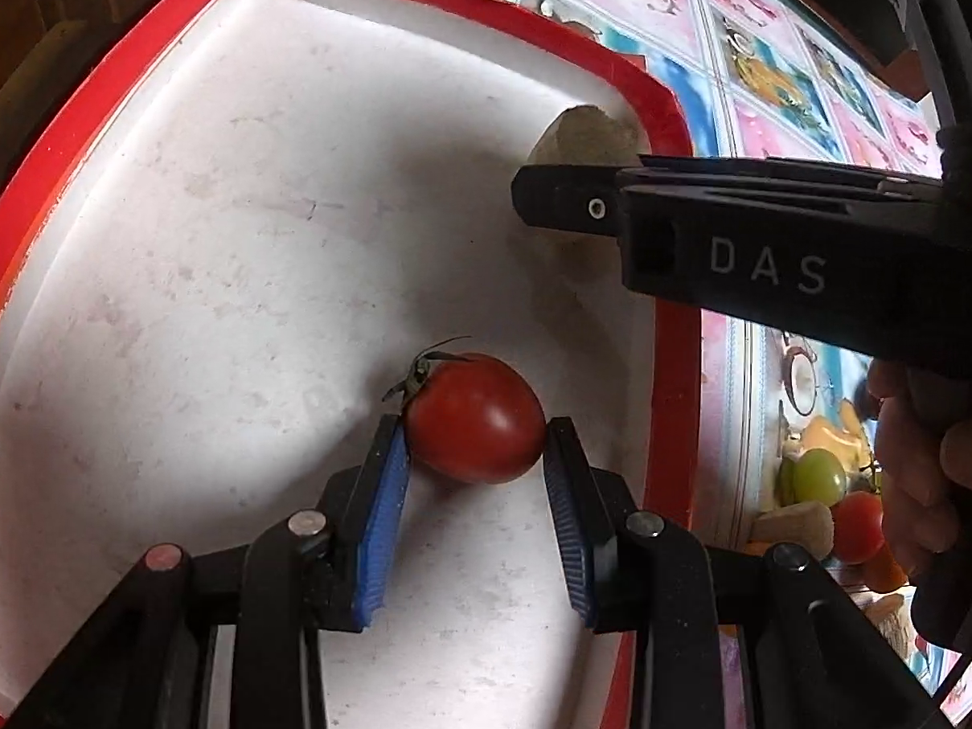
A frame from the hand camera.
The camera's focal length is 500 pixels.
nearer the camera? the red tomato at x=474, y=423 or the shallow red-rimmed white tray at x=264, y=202 The red tomato
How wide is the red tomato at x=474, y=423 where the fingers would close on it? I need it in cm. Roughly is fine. 3 cm
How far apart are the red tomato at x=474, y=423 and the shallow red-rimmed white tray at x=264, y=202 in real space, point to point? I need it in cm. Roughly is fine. 9 cm
